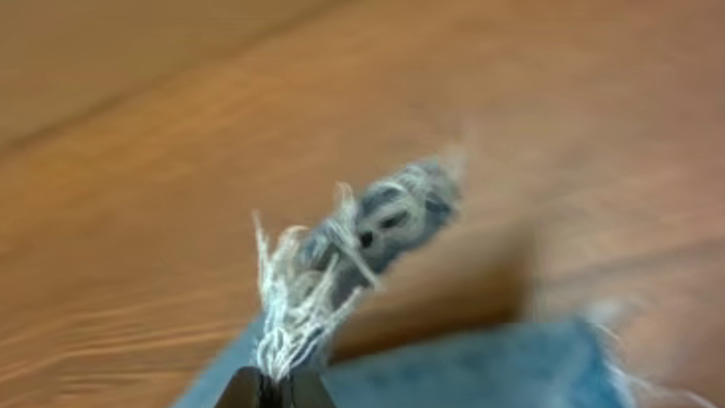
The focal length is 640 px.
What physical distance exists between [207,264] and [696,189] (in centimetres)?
23.0

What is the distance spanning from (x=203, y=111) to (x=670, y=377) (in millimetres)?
261

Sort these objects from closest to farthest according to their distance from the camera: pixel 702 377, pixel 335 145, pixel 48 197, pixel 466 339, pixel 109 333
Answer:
pixel 702 377 < pixel 466 339 < pixel 335 145 < pixel 109 333 < pixel 48 197

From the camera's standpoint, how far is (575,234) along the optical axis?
28.6 centimetres

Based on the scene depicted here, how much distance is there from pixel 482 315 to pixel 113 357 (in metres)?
0.204

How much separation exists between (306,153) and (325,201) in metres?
0.029

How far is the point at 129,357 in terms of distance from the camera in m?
0.348

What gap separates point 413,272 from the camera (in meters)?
0.306

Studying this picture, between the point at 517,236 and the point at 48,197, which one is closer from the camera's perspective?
the point at 517,236

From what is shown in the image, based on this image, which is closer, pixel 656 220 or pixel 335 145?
pixel 656 220

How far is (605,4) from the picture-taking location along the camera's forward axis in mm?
302

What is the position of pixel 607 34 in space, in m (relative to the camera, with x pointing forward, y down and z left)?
(0.299, -0.076, -0.108)

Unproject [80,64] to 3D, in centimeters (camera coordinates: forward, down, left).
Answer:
(34.6, -8.0, 16.1)

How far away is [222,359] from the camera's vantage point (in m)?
0.328

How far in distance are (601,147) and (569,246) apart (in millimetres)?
45

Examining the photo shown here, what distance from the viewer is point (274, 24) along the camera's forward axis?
1.164 feet

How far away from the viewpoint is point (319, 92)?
1.123 feet

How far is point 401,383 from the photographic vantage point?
29.6cm

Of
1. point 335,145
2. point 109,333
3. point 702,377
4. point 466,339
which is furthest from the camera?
point 109,333

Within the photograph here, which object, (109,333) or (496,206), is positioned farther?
(109,333)

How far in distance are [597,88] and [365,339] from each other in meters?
0.153

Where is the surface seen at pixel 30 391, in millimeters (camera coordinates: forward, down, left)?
(367, 113, 199)

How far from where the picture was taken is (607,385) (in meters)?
0.270
